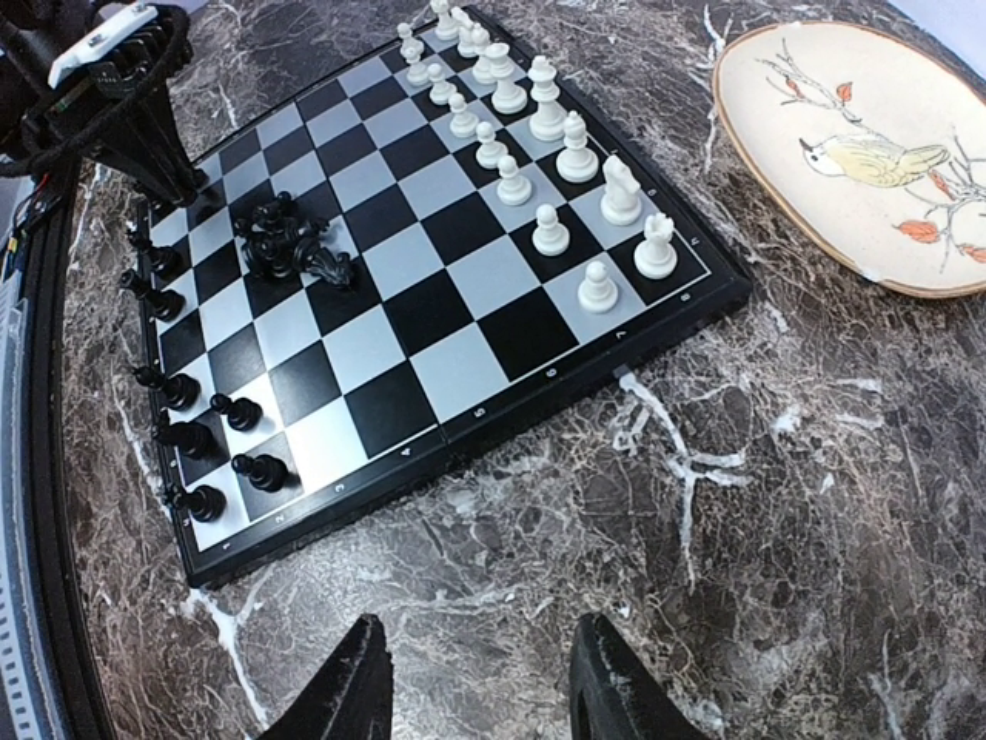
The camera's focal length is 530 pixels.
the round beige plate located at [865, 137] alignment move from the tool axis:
Right 20.9 cm and up 10.9 cm
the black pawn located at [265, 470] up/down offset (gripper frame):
Down 4.0 cm
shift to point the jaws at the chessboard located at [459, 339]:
Left 0.9 cm and up 0.5 cm
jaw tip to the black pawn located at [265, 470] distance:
14.6 cm
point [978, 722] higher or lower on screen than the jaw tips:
Lower
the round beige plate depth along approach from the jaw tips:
18.7 cm
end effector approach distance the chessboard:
14.0 cm
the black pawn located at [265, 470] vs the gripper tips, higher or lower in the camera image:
Higher
